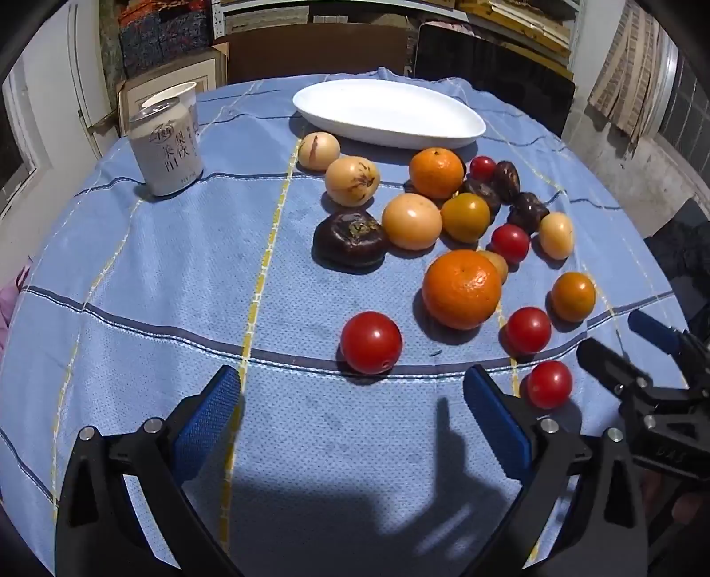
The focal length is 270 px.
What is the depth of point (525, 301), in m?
0.170
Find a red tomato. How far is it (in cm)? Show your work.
Position in the image: (370, 341)
Edge pixels: (348, 320), (393, 366)
Span in the image = √((393 − 348)² + (366 − 320)²) = 64 px
Actual span ≈ 3.1 cm
Distance = focal length × actual span / span in the image = 270 × 3.1 / 64 = 13.1 cm
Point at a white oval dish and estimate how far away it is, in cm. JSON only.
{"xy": [388, 113], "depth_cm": 33.0}
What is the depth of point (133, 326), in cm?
13.9
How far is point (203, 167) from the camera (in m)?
0.239
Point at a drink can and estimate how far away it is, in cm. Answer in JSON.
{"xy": [166, 148], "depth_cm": 17.4}
